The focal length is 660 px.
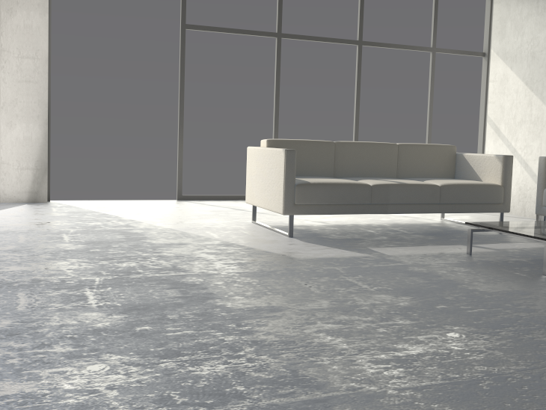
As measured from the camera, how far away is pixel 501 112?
21.5 feet

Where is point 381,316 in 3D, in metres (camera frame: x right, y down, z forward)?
(0.41, 0.42, 2.51)

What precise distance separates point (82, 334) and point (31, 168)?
14.0 feet

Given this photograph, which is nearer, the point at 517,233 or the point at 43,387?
the point at 43,387

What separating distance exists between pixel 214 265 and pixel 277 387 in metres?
1.69

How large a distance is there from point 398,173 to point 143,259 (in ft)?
8.48

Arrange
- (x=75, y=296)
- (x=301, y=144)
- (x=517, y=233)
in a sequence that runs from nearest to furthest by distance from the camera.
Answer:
(x=75, y=296), (x=517, y=233), (x=301, y=144)

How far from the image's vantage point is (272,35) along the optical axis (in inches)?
272

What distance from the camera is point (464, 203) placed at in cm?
490

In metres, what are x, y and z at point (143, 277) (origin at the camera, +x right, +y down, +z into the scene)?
(-0.60, 0.33, 3.07)

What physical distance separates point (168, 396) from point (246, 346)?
464 mm

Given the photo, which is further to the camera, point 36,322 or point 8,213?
point 8,213

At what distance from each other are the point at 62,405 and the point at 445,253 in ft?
9.41

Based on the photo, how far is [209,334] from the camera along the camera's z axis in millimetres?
2224

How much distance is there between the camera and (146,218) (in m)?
5.20

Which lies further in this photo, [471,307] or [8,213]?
[8,213]

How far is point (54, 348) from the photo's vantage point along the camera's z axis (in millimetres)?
2031

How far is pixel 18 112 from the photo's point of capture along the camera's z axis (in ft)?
19.6

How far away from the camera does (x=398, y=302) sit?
2.74m

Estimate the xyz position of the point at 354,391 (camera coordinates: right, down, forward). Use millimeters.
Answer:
(216, 491, 1755)

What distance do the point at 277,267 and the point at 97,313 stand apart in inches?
46.3

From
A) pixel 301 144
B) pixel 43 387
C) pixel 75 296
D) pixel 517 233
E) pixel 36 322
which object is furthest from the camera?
pixel 301 144

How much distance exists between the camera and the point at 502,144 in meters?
6.54
